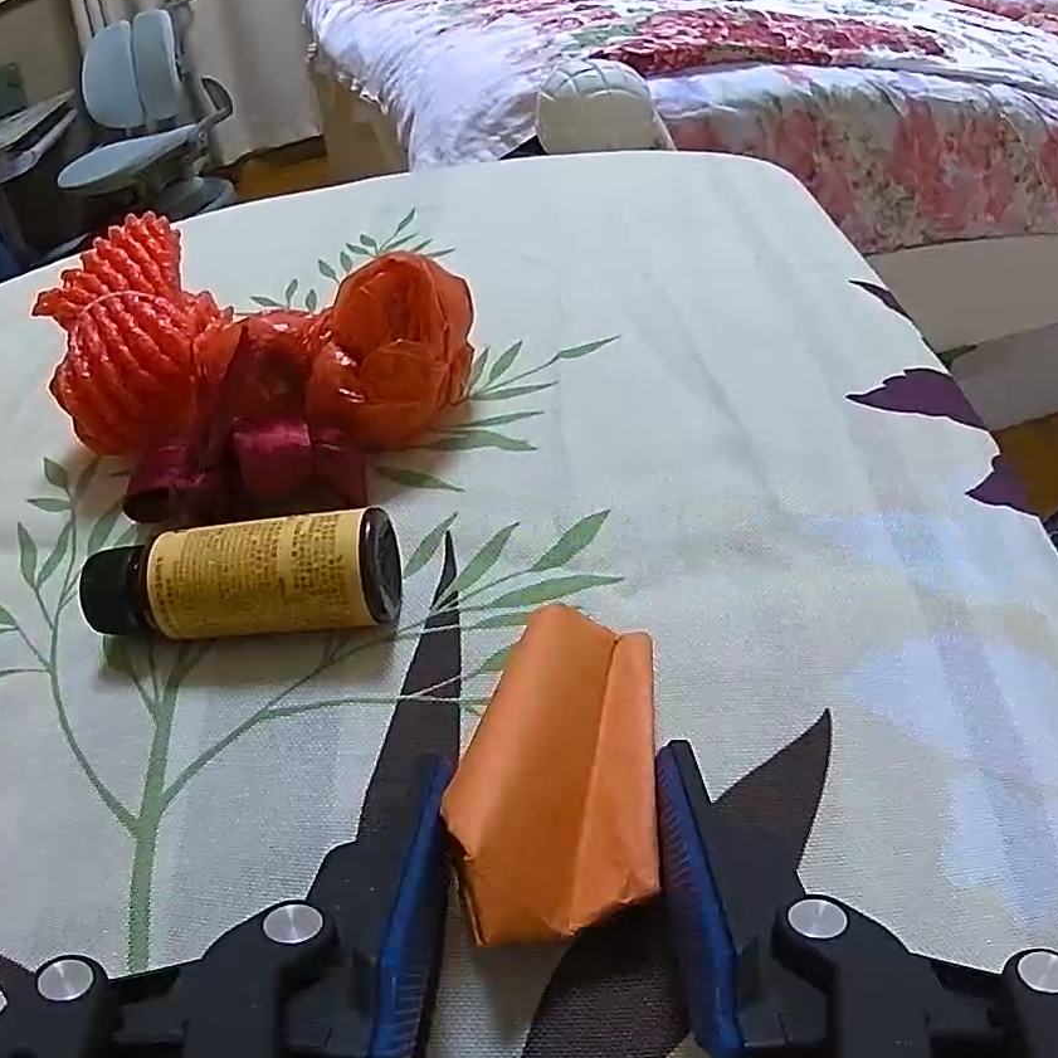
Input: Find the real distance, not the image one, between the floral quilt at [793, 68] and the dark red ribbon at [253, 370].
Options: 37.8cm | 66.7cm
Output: 66.7cm
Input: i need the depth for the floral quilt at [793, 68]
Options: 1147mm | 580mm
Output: 580mm
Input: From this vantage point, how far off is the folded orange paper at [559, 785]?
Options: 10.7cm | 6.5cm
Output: 10.7cm
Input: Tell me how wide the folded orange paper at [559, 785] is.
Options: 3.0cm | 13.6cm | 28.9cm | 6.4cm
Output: 3.0cm
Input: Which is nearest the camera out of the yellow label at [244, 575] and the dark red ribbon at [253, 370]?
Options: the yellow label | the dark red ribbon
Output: the yellow label
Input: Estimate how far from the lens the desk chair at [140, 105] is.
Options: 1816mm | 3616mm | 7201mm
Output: 1816mm
